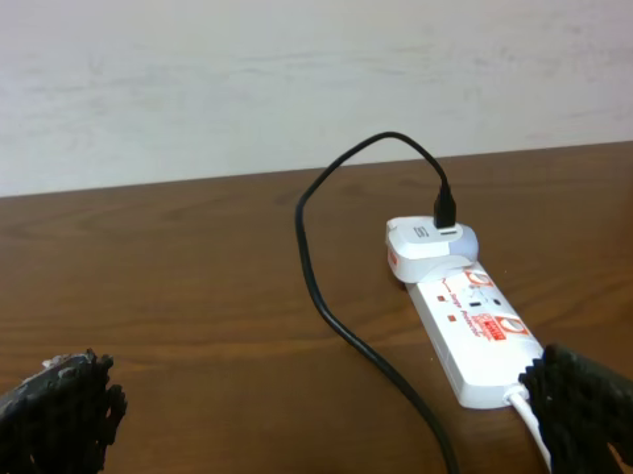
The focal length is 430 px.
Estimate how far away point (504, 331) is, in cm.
29.3
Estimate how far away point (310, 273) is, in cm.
40.1
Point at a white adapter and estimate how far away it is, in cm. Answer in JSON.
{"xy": [429, 250], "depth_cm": 33.5}
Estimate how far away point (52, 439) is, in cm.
7.5
